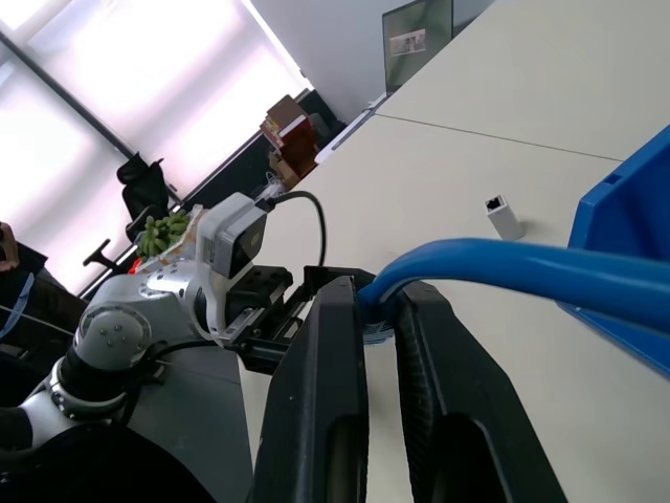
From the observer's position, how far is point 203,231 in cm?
24.6

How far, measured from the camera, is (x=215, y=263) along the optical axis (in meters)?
0.257

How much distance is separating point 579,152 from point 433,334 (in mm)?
352

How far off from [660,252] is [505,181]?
0.614 feet

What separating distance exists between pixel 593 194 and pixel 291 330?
0.642 feet

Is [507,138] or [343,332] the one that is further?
[507,138]

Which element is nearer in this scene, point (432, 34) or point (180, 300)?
point (180, 300)

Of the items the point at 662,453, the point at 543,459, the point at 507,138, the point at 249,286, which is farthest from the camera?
the point at 507,138

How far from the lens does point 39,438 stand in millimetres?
313

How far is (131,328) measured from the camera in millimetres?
308

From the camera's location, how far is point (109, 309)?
30.5cm

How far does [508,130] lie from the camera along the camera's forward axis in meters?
0.439

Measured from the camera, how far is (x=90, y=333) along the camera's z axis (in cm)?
30.4

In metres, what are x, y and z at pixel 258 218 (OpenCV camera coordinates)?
(-0.045, -0.021, 0.261)

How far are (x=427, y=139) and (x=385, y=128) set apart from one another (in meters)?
0.150

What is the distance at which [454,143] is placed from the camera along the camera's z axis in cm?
49.6

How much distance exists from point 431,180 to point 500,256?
0.428 metres

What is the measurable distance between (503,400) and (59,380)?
1.214 ft

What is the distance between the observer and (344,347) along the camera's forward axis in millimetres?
70

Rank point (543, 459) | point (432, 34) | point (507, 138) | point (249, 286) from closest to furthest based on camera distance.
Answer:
point (543, 459)
point (249, 286)
point (507, 138)
point (432, 34)

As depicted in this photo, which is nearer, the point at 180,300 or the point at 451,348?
the point at 451,348

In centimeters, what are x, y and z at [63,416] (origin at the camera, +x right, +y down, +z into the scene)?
(-21.3, 13.3, 32.6)

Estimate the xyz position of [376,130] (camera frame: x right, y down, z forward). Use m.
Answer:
(0.080, -0.205, 0.699)
